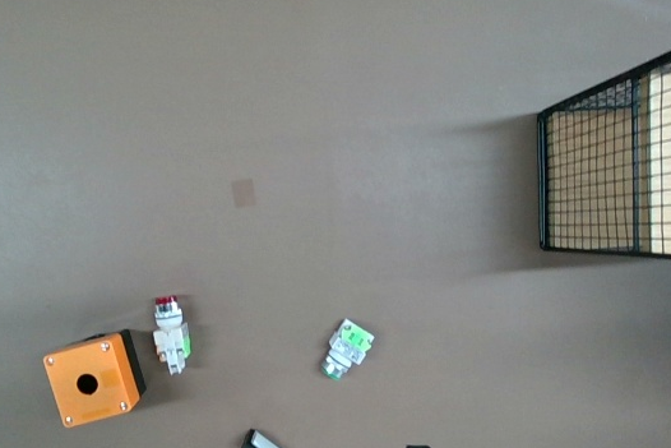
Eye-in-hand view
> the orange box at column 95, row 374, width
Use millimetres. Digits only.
90
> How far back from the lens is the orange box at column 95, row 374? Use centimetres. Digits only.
50.0
